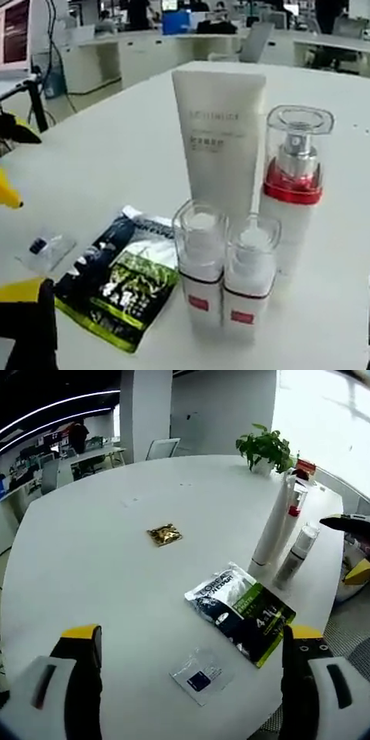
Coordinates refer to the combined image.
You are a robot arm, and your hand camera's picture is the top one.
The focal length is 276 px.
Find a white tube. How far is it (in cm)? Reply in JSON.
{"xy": [219, 150], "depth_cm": 17.8}
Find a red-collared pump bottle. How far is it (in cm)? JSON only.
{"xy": [291, 188], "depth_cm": 15.9}
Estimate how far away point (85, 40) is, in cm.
325.9
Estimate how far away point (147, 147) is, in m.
0.495
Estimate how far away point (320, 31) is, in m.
3.271
